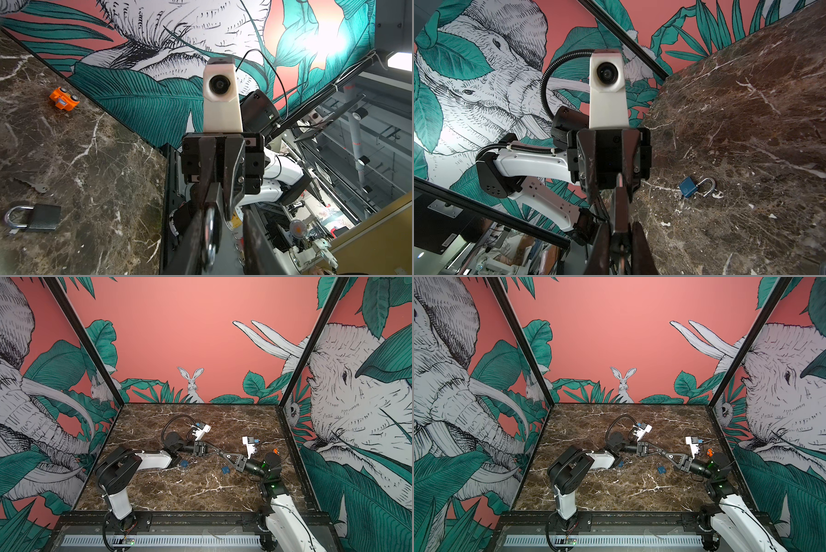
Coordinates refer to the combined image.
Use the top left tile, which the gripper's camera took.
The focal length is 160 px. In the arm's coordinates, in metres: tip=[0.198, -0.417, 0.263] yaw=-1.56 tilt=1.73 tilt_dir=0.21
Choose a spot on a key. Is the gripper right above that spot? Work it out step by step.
Key: at (40, 186)
Going straight down, the gripper lands at: (220, 219)
Gap right in the image ≈ -0.127 m
Gap up in the image ≈ 0.136 m
Image right, in the arm's axes = (cos(yaw), sin(yaw)) = (cos(-1.56), sin(-1.56)) = (0.011, -1.000)
Image up, in the arm's axes = (-sin(yaw), cos(yaw)) = (1.000, 0.011)
Move = gap right × image right + gap up × image up = -0.127 × (0.011, -1.000) + 0.136 × (1.000, 0.011) = (0.135, 0.128) m
New position = tip + move = (0.198, -0.417) + (0.135, 0.128) = (0.333, -0.289) m
Distance to move = √(0.135² + 0.128²) = 0.186 m
Lined up (within 0.02 m)? 0.186 ≥ 0.02, so no
